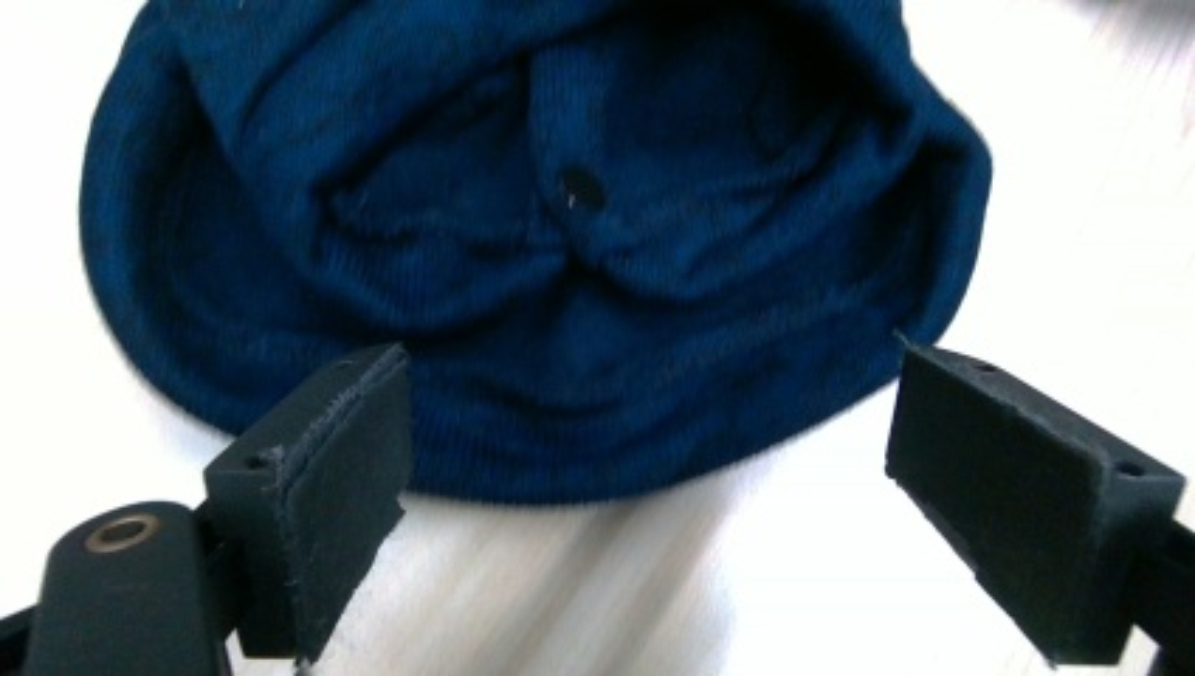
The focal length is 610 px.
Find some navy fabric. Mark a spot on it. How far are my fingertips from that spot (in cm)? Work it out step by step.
Where the fingertips would meet: pixel (649, 378), depth: about 11.4 cm
Navy fabric: pixel (550, 240), depth: about 12.9 cm
Ahead = object depth - fingertip depth = 12.9 - 11.4 = 1.5 cm
Right of the fingertips: about -1.9 cm
Down from the fingertips: about -2.8 cm
Straight-line distance = sqrt(ahead^2 + right^2 + down^2) = sqrt(1.5^2 + (-1.9)^2 + (-2.8)^2) = 3.7 cm
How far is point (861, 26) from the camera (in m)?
0.134
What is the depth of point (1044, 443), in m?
0.066
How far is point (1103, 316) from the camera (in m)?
0.171
